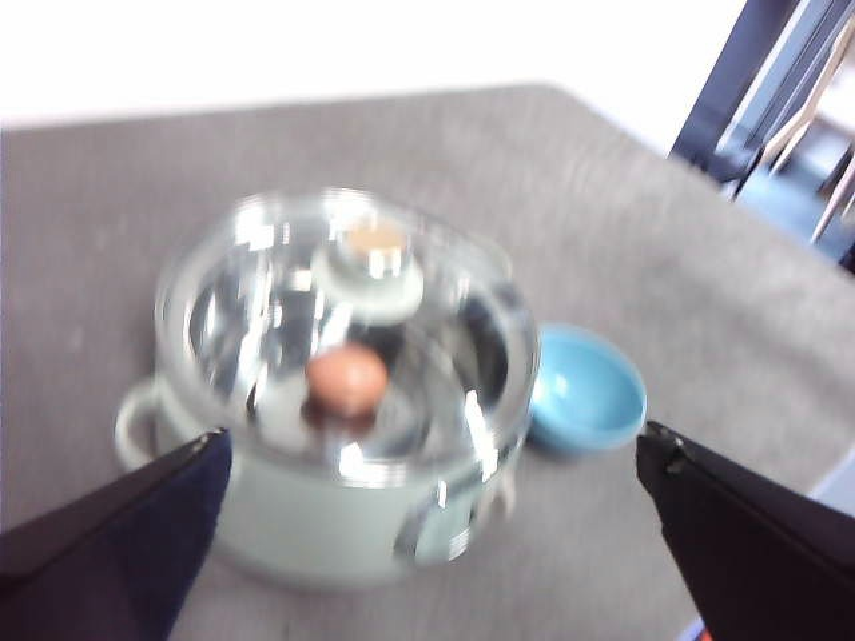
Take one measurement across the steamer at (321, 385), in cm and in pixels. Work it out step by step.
Actual size ≈ 22.3 cm
Edges: (155, 335), (522, 446)
Apparent size = √((522 − 155)² + (446 − 335)²) = 383 px
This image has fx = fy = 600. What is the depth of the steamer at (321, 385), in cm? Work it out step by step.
Depth = focal length × actual size ÷ apparent size = 600 × 22.3 ÷ 383 = 34.9 cm
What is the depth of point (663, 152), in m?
1.04
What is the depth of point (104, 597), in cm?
8.9
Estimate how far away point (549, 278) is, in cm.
70.2
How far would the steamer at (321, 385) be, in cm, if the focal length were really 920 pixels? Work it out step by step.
Depth = focal length × actual size ÷ apparent size = 920 × 22.3 ÷ 383 = 53.6 cm
